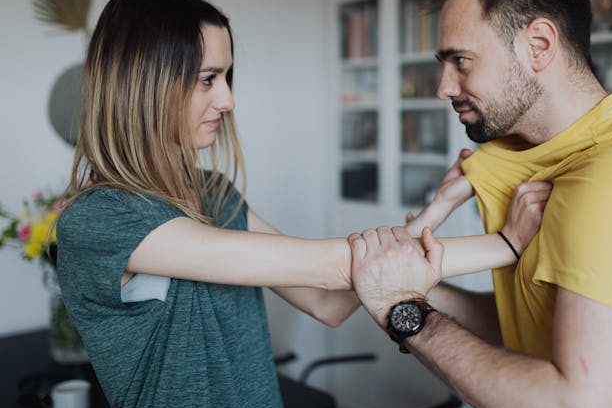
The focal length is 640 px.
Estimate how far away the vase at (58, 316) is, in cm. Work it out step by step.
Edge pixels: (45, 270), (80, 363)
Real size ≈ 33.5 cm
Size in the image = sqrt((80 - 45)^2 + (363 - 270)^2) = 99 px
Distance = focal length * real size / size in the image = 640 * 33.5 / 99 = 216.6 cm
